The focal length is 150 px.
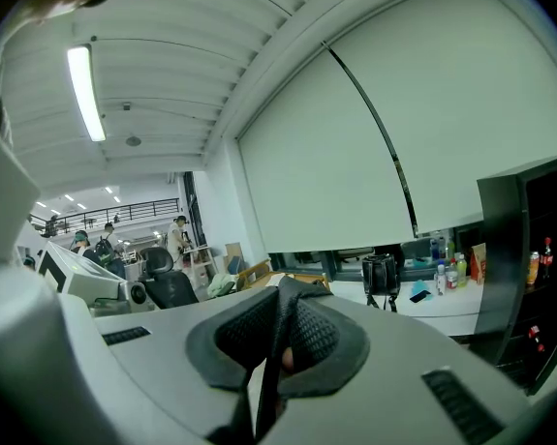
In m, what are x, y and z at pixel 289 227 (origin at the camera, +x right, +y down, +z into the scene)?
(0.111, 0.056, 1.536)

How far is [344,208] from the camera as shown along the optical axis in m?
1.046

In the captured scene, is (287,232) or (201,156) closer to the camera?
(287,232)

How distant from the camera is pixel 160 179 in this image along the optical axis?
17.821 feet

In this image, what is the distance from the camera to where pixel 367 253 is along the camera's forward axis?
5.232 ft

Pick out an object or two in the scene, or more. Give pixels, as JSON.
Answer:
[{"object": "strap", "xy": [283, 311]}]

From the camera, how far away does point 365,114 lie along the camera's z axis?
0.755 meters

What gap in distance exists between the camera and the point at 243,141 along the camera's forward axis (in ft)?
6.061

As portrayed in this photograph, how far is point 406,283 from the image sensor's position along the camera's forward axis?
0.818 metres

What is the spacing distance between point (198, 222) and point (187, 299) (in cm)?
471.7

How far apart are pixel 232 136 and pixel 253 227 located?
1362 mm

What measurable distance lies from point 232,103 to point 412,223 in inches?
83.59

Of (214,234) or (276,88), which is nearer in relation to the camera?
(276,88)

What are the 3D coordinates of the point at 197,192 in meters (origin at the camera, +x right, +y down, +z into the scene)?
(-2.055, -0.726, 3.414)

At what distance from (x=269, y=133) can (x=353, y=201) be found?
1.149 meters

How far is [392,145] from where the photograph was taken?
69.9 centimetres

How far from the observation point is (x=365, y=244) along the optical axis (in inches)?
38.38

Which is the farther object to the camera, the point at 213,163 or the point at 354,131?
the point at 213,163
